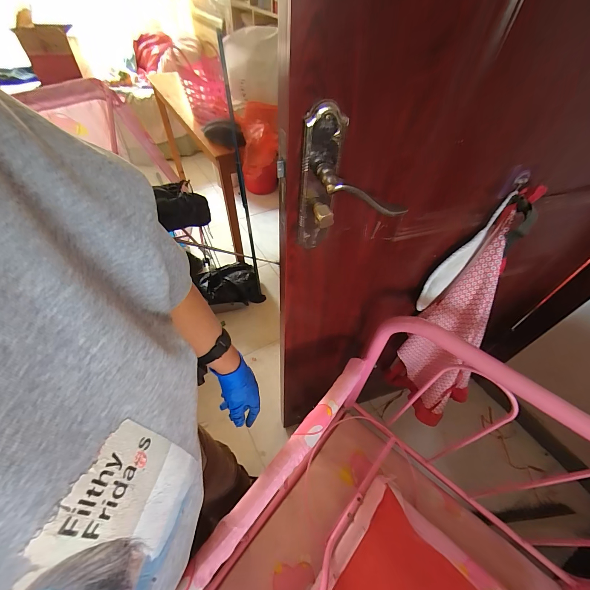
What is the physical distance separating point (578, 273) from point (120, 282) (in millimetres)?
1150

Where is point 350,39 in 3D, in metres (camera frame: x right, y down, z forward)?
(0.049, -0.228, 0.254)

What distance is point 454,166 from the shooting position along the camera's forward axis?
40.3cm

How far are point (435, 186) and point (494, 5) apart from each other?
7.63 inches

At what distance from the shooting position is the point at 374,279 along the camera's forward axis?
0.565m

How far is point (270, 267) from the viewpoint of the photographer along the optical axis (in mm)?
1621

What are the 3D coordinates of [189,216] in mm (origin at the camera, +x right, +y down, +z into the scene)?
(-411, -303, 1105)

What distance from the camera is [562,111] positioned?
0.382m

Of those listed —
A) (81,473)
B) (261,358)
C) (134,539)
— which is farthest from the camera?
(261,358)

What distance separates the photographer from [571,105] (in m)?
0.378

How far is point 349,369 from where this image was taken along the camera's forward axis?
0.606 m

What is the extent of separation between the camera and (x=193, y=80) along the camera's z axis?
3.688 ft

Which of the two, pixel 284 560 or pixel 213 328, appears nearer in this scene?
pixel 213 328

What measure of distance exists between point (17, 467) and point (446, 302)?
0.670 meters

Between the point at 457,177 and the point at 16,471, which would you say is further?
the point at 457,177

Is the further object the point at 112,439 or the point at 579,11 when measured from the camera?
the point at 579,11

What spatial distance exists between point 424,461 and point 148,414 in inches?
33.41

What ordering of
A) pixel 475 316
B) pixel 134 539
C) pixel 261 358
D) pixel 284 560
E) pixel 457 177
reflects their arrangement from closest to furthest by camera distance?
pixel 134 539 < pixel 457 177 < pixel 475 316 < pixel 284 560 < pixel 261 358

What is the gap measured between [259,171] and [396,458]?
42.15 inches

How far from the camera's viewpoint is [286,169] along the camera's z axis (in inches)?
13.30

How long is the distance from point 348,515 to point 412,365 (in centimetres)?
40.3

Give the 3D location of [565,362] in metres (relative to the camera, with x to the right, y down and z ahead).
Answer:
(0.866, 0.216, 0.913)

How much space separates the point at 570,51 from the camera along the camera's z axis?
324 mm
